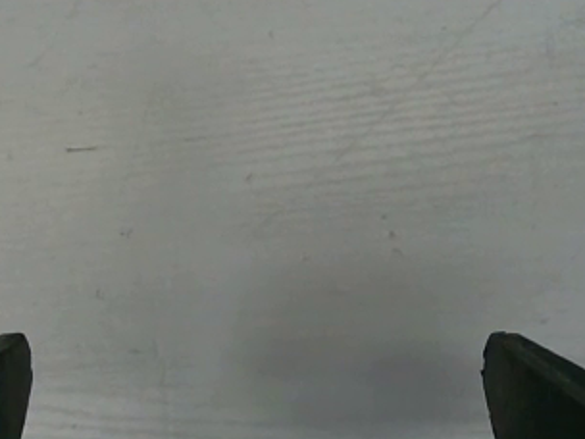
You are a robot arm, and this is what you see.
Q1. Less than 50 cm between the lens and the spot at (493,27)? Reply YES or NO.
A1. YES

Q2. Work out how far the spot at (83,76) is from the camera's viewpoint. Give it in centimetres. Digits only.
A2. 22.3

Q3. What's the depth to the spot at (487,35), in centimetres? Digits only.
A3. 21.2

